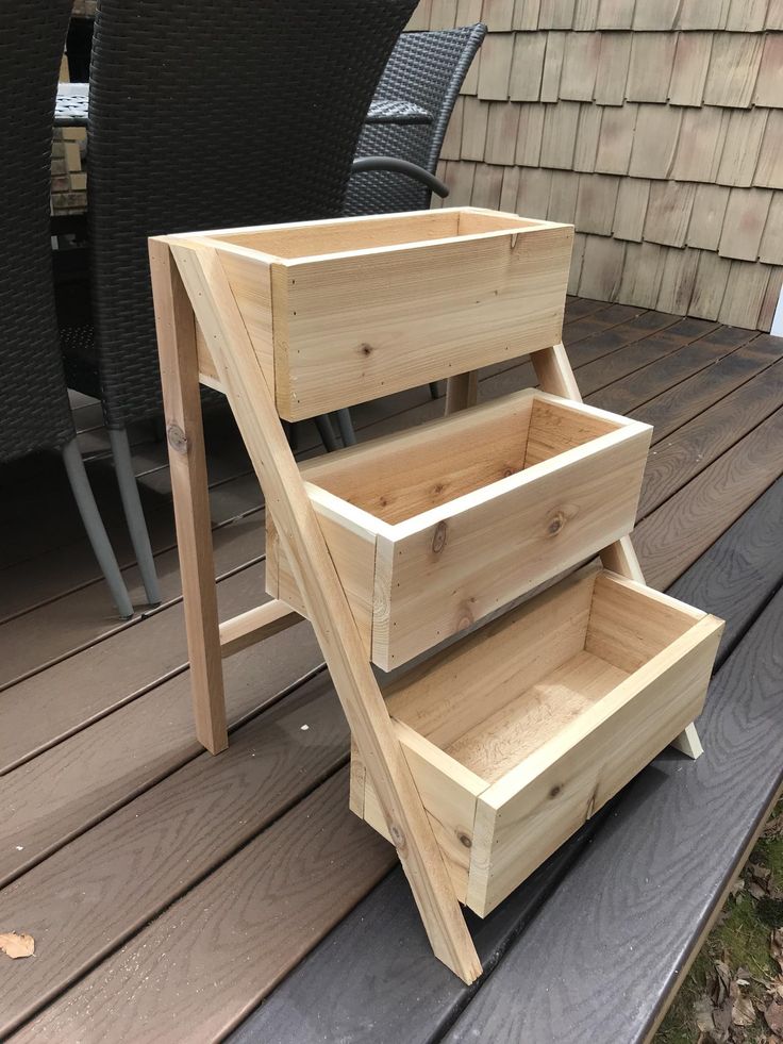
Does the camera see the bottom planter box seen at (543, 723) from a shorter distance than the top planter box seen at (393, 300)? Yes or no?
no
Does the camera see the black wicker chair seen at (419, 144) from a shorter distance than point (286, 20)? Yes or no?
no
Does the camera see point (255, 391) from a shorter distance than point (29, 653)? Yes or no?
yes
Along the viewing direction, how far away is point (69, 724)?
5 ft
